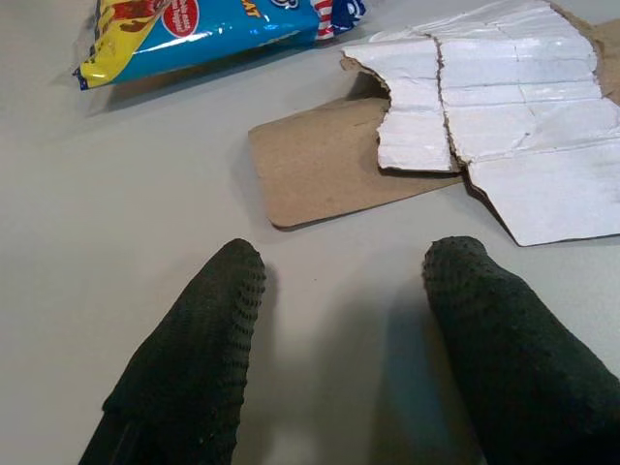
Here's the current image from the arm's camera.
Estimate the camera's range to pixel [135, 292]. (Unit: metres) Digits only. 0.120
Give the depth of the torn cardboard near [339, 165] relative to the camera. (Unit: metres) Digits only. 0.131
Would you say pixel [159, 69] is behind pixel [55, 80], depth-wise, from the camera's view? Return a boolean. false
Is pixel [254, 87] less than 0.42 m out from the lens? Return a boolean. true
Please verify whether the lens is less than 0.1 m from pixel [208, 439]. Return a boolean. true
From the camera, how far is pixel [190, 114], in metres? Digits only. 0.181
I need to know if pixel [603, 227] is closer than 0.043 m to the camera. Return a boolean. false
